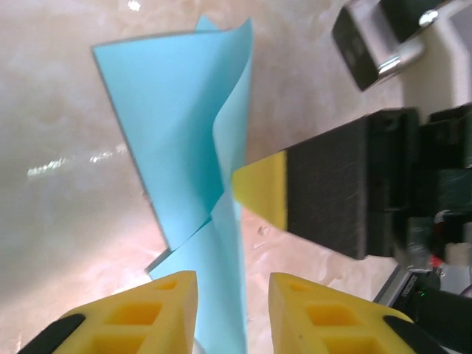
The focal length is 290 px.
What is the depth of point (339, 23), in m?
0.150
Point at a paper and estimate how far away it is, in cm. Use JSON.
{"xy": [178, 88], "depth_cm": 14.8}
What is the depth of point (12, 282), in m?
0.105
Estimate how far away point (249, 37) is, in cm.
18.0
